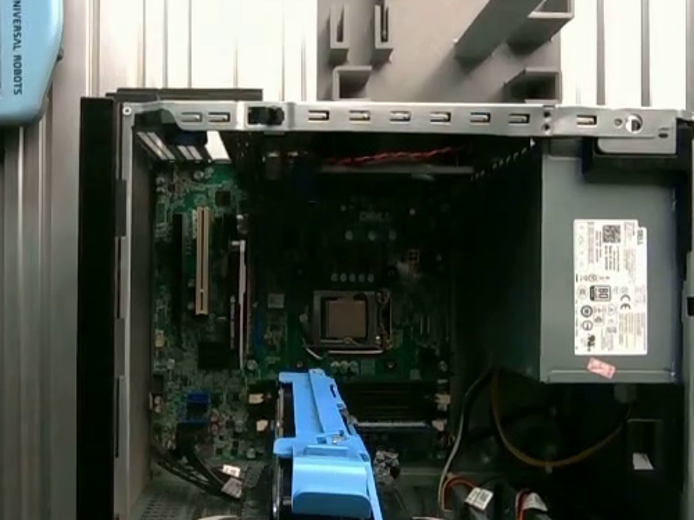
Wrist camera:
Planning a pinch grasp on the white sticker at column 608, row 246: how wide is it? Approximately 4.1 centimetres
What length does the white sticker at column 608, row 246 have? Approximately 7.6 centimetres
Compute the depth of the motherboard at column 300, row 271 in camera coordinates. Approximately 44.9 centimetres
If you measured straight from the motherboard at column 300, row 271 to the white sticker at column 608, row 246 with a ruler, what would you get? Approximately 22.1 centimetres
